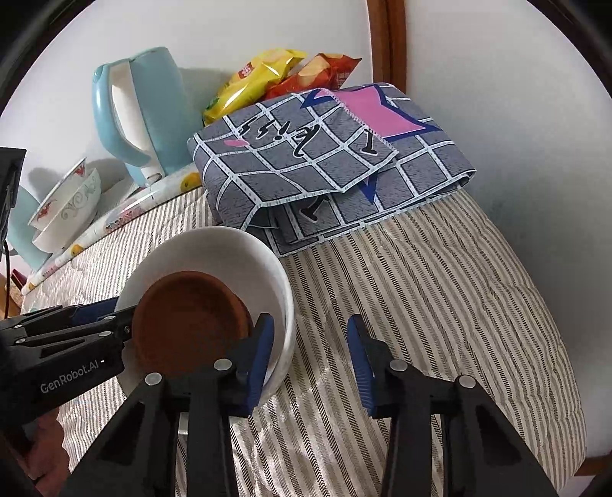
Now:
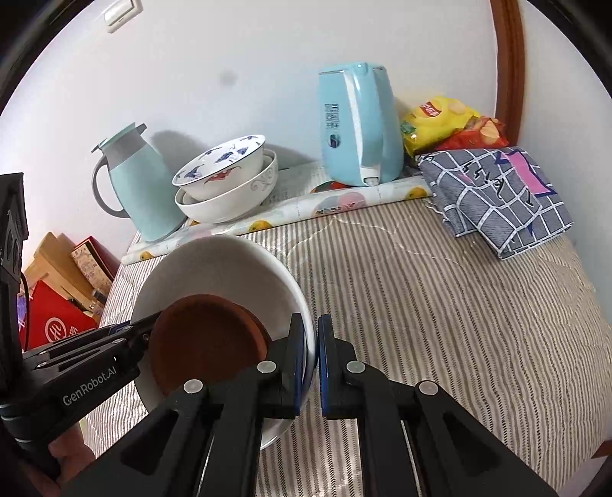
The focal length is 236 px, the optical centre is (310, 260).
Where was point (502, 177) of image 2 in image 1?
[316, 123]
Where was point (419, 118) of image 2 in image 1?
[231, 85]
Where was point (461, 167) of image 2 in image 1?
[237, 129]
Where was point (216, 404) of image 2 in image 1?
on the gripper
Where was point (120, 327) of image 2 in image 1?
on the gripper
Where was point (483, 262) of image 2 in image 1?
hidden
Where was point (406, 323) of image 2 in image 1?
hidden
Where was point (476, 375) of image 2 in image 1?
hidden
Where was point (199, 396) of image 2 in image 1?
on the gripper
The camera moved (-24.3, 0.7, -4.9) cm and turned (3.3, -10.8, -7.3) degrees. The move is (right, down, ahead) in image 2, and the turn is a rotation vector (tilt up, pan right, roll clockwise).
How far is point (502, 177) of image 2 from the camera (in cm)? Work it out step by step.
In image 1: (316, 123)
Lens distortion: too large to triangulate
Depth by eye ≈ 26.7 cm
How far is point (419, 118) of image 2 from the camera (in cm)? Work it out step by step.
In image 1: (231, 85)
Lens distortion: too large to triangulate
Depth by eye ≈ 35.8 cm
